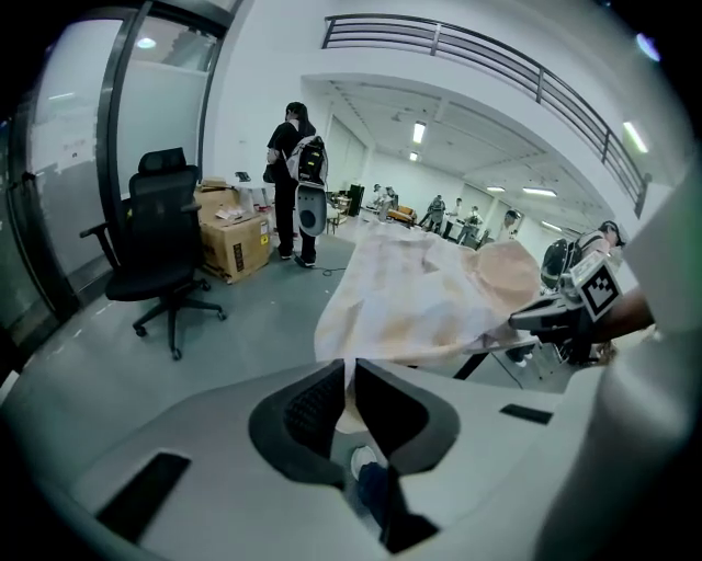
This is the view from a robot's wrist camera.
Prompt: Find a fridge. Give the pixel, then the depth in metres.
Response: not in view

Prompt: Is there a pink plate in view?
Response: nope

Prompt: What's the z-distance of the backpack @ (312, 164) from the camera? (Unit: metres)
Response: 1.17 metres

